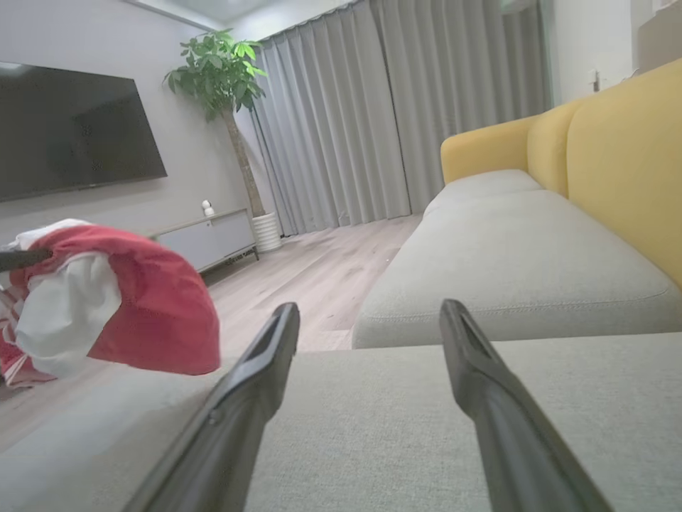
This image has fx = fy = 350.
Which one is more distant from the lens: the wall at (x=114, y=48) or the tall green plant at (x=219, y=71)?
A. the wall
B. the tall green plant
B
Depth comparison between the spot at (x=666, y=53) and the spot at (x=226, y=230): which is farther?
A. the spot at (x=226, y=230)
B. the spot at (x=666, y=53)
A
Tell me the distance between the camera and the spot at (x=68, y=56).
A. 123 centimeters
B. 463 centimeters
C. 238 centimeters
C
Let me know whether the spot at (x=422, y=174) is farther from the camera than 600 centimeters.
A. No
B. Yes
A
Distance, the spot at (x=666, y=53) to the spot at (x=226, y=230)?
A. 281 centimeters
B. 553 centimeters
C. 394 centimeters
A
